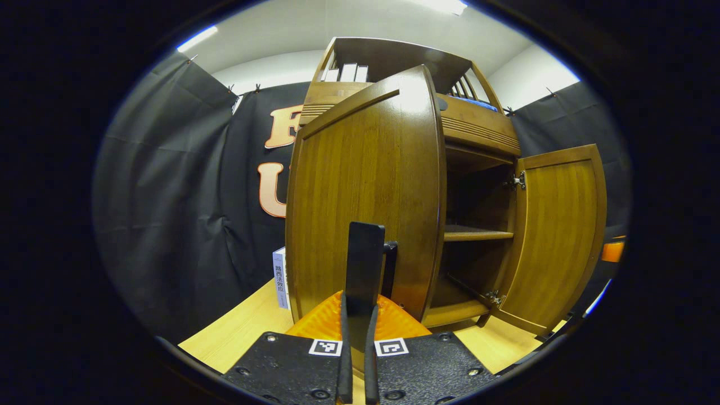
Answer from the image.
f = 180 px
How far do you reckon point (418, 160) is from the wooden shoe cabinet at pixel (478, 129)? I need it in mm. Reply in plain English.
It's about 340 millimeters.
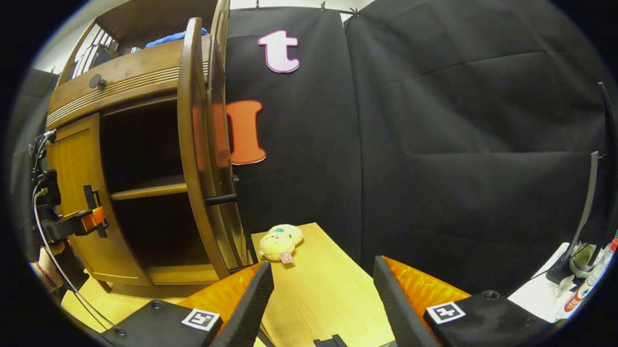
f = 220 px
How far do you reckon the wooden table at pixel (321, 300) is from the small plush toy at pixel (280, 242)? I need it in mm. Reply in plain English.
It's about 325 millimeters.
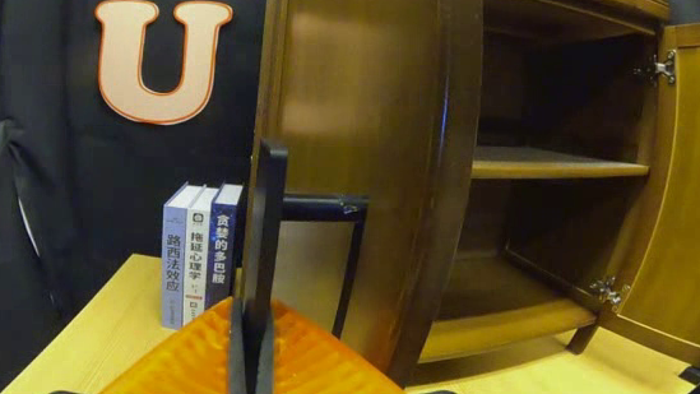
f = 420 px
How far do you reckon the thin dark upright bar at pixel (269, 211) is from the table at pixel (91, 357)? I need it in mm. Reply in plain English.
It's about 537 millimeters.
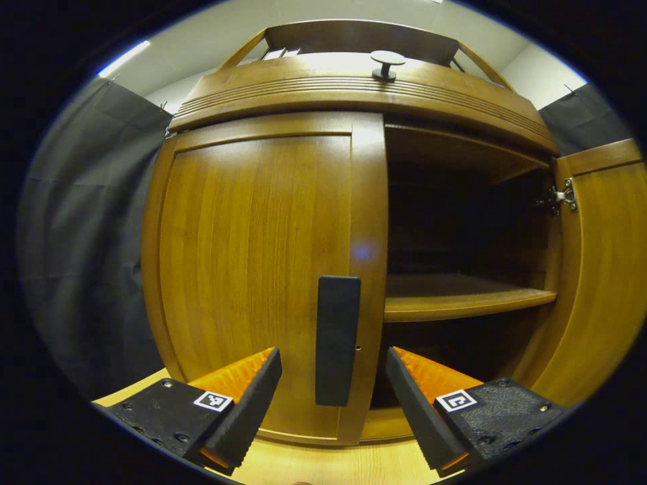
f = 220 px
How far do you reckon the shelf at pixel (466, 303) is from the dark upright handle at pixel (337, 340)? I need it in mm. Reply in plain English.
It's about 154 millimeters.
